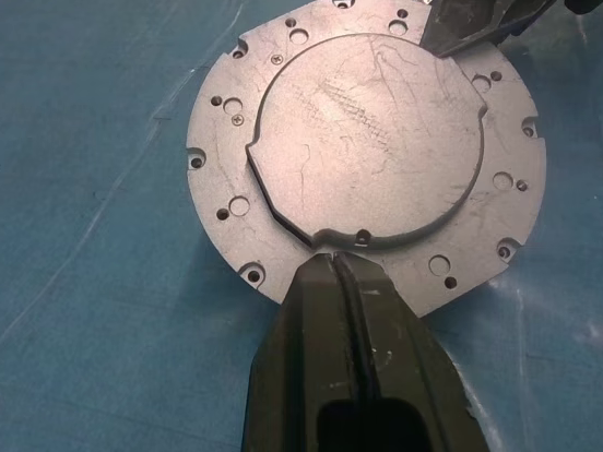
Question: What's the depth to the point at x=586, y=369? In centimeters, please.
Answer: Around 11.2 centimeters

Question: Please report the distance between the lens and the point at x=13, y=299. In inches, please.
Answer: Around 5.5 inches

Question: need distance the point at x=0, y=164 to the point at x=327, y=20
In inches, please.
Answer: Around 5.8 inches

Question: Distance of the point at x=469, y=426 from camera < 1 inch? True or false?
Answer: False

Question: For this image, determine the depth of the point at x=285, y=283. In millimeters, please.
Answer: Around 103 millimeters

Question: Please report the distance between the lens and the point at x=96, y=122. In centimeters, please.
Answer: Around 18.3 centimeters

